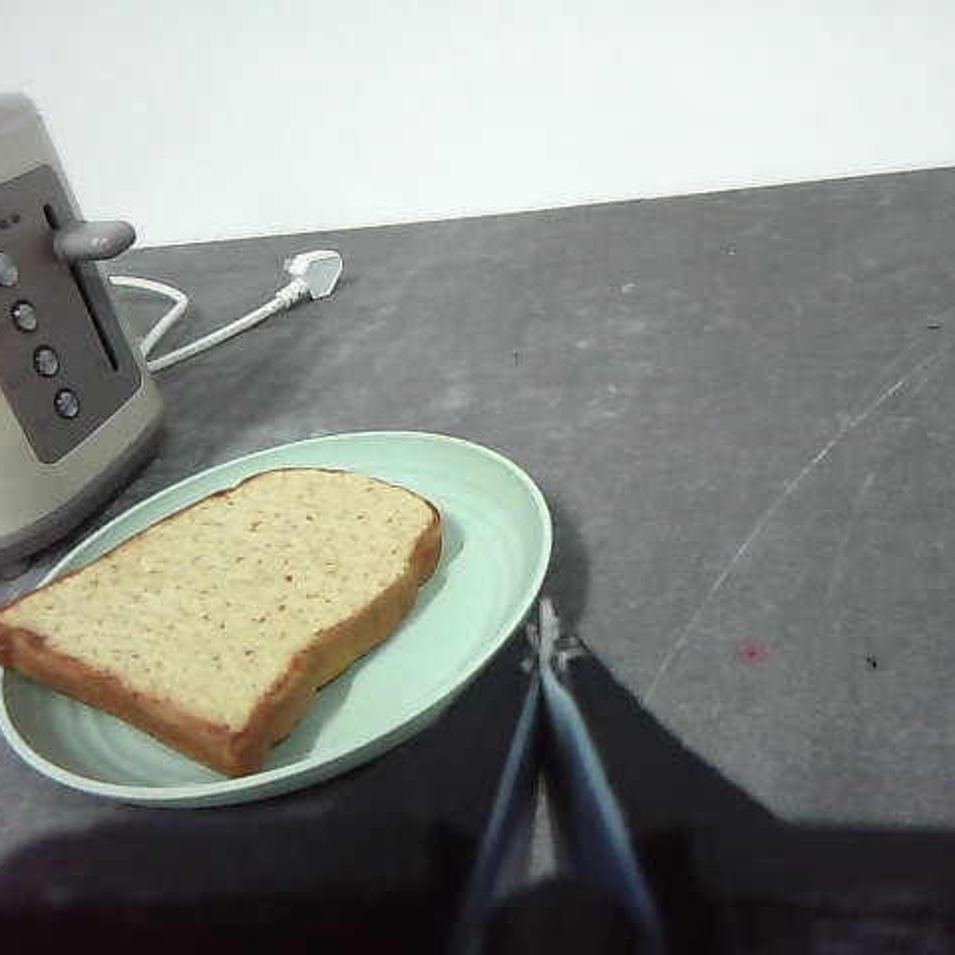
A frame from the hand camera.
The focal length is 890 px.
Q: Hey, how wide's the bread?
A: 13.5 cm
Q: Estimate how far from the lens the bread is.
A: 31.4 cm
